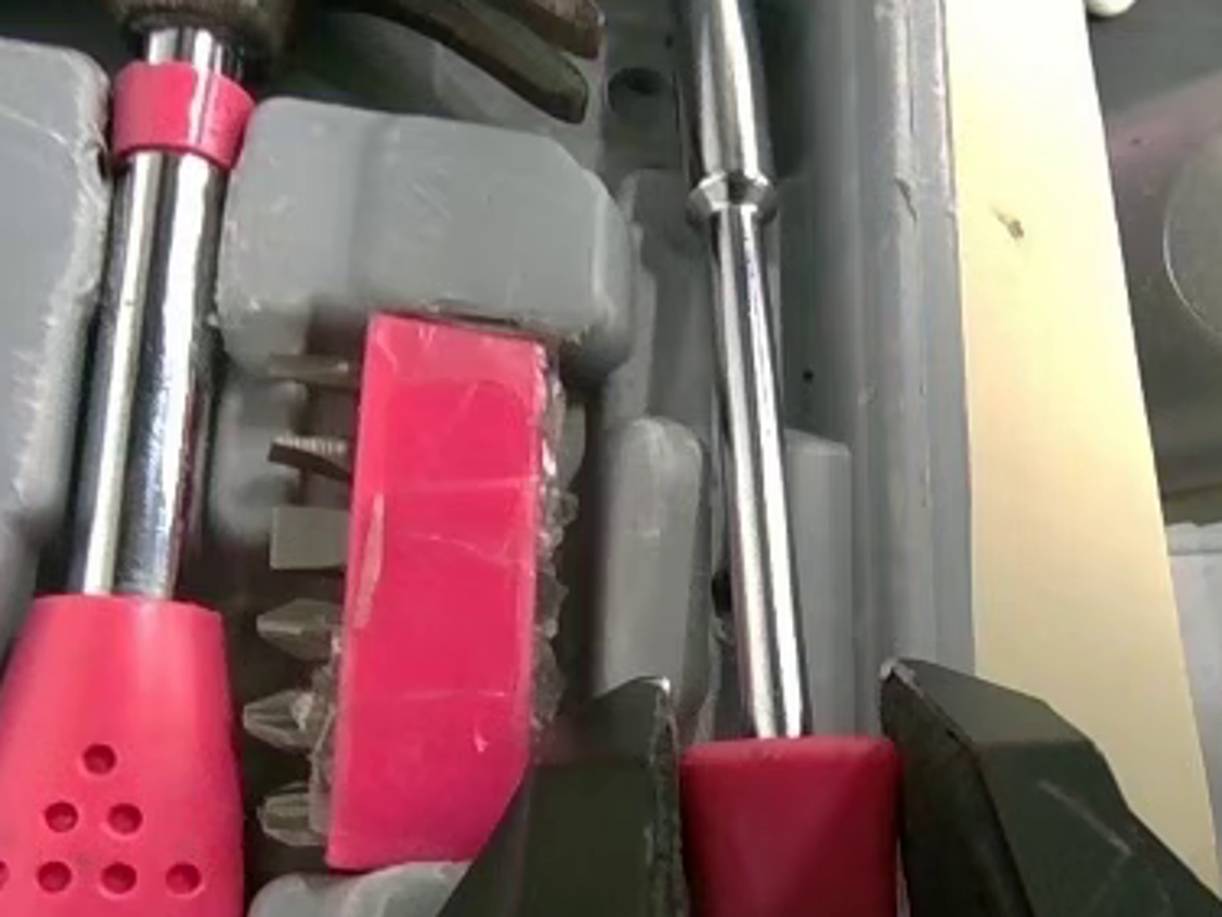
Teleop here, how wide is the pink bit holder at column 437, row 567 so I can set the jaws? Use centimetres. Looks like 1.6 centimetres.
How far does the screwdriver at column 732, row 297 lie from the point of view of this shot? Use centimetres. Maybe 11.6 centimetres.
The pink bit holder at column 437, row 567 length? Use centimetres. About 4.5 centimetres.
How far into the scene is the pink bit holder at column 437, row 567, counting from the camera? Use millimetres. 104 millimetres or so.
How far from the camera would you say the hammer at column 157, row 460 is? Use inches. Its depth is about 4.1 inches.
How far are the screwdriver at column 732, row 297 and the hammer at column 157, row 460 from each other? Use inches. Estimated: 2.0 inches.
